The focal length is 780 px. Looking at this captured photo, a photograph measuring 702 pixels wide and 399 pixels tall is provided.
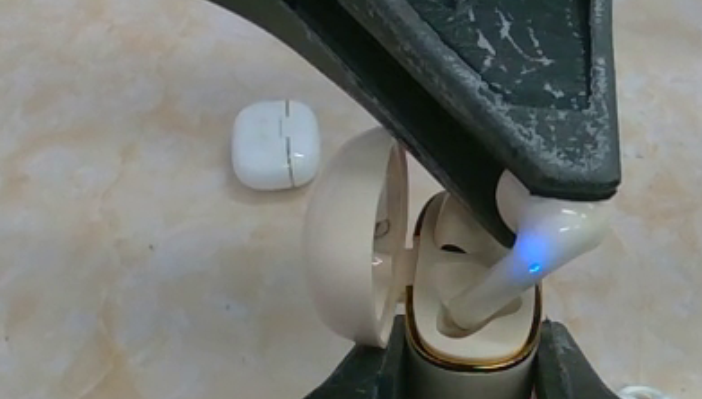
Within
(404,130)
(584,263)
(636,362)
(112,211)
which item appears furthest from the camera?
(112,211)

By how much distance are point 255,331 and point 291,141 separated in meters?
0.101

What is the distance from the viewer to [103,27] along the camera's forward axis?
0.513 meters

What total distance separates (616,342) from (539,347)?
24.5 cm

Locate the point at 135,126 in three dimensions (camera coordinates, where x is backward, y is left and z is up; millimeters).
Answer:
(-456, 117, 40)

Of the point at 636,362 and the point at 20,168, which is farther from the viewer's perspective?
the point at 20,168

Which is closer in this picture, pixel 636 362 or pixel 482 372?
pixel 482 372

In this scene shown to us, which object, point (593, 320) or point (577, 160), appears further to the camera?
point (593, 320)

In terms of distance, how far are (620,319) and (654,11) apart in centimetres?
23.8

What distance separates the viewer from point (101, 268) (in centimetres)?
39.6

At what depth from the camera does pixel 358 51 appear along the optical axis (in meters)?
0.139

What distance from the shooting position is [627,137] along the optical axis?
423mm

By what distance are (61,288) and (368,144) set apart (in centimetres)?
30.2

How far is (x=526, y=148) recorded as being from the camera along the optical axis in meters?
0.109

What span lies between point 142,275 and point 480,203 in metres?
0.294

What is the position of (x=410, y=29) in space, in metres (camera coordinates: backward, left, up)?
(-0.116, -0.009, 0.025)

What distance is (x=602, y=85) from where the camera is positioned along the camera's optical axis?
11.2cm

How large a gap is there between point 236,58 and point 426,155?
37.3 centimetres

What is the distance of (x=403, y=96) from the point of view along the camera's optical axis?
0.134 meters

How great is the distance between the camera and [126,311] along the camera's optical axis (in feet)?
1.244

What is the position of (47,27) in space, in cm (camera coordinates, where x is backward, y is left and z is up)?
(-51.7, 18.3, 10.5)

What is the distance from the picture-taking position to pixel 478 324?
0.395 ft

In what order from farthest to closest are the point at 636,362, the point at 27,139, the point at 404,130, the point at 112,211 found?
the point at 27,139 > the point at 112,211 > the point at 636,362 > the point at 404,130
